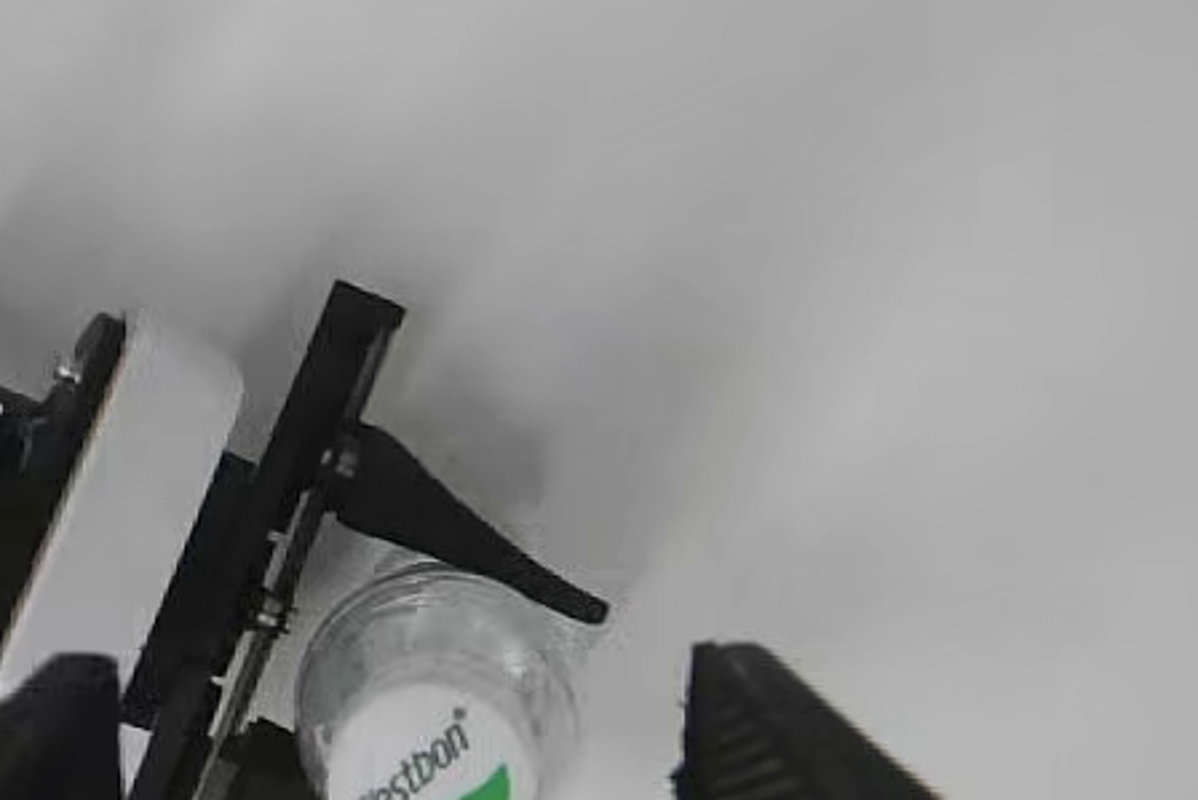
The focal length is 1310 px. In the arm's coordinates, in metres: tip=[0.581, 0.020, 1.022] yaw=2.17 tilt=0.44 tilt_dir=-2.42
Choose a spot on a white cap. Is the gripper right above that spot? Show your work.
White cap: at (431, 763)
Where the gripper would land: (439, 600)
Gap right in the image ≈ -0.001 m
Gap up in the image ≈ -0.020 m
Image right, in the arm's axes = (cos(yaw), sin(yaw)) = (cos(2.17), sin(2.17)) = (-0.564, 0.826)
Image up, in the arm's axes = (-sin(yaw), cos(yaw)) = (-0.826, -0.564)
Move = gap right · image right + gap up · image up = -0.001 · (-0.564, 0.826) + (-0.020) · (-0.826, -0.564) = (0.017, 0.010) m
Goal = tip + move = (0.581, 0.020) + (0.017, 0.010) = (0.598, 0.030) m
Distance to move = √(0.017² + 0.010²) = 0.01972 m
Lined up (within 0.02 m)? 0.01972 < 0.02, so yes
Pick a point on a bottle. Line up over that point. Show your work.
Bottle: at (437, 710)
Where the gripper would land: (439, 600)
Gap right in the image ≈ 0.001 m
Gap up in the image ≈ -0.011 m
Image right, in the arm's axes = (cos(yaw), sin(yaw)) = (cos(2.17), sin(2.17)) = (-0.564, 0.826)
Image up, in the arm's axes = (-sin(yaw), cos(yaw)) = (-0.826, -0.564)
Move = gap right · image right + gap up · image up = 0.001 · (-0.564, 0.826) + (-0.011) · (-0.826, -0.564) = (0.009, 0.007) m
Goal = tip + move = (0.581, 0.020) + (0.009, 0.007) = (0.590, 0.027) m
Distance to move = √(0.009² + 0.007²) = 0.011 m
Already lined up (within 0.02 m)? 0.011 < 0.02, so yes
